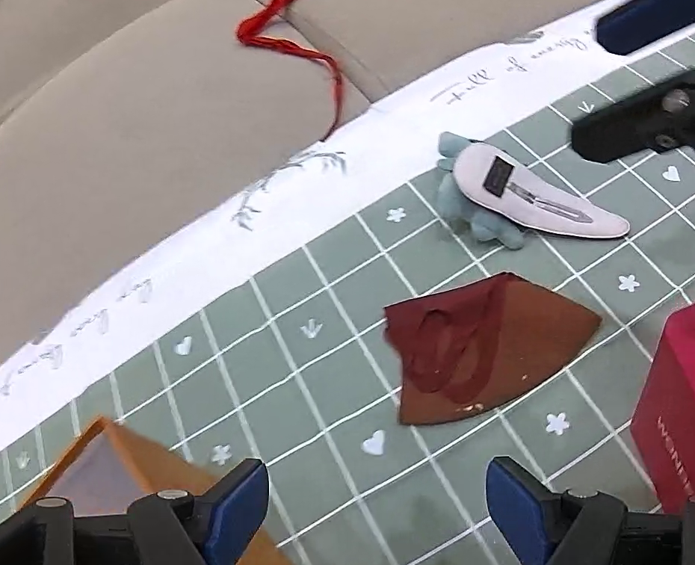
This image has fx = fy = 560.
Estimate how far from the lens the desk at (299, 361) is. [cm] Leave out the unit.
37.2
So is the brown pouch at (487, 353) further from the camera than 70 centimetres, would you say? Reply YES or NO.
NO
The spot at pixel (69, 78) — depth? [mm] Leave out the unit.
827
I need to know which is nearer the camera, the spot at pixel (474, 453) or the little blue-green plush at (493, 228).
spot at pixel (474, 453)
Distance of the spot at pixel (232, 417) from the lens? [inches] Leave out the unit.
14.3
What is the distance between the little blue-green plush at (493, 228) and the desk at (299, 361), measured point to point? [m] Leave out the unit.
0.157
